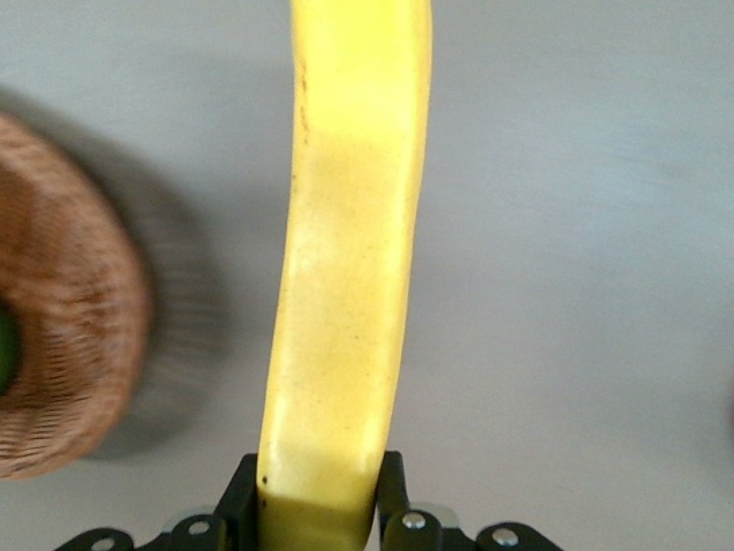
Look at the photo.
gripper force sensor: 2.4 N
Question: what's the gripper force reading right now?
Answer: 2.4 N

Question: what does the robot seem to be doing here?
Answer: picking up or moving a banana

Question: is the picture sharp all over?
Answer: no, it's a bit soft and grainy, with the background looking blurry.

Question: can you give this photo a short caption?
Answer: banana held in a black gripper near a wicker basket

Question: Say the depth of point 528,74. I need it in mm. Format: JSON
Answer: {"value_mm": 331}

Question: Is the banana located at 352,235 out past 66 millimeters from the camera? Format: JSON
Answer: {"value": true}

